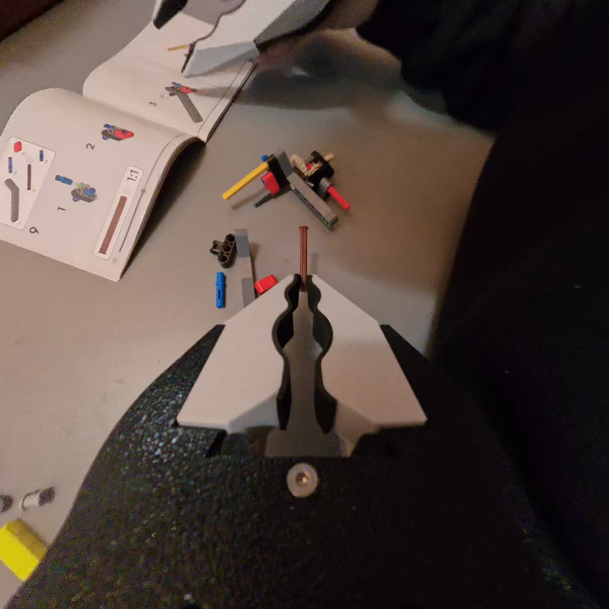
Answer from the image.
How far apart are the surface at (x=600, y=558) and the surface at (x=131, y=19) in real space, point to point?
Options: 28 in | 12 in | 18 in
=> 18 in
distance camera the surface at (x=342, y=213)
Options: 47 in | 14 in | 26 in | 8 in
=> 8 in
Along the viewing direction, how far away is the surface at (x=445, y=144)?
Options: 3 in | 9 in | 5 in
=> 9 in
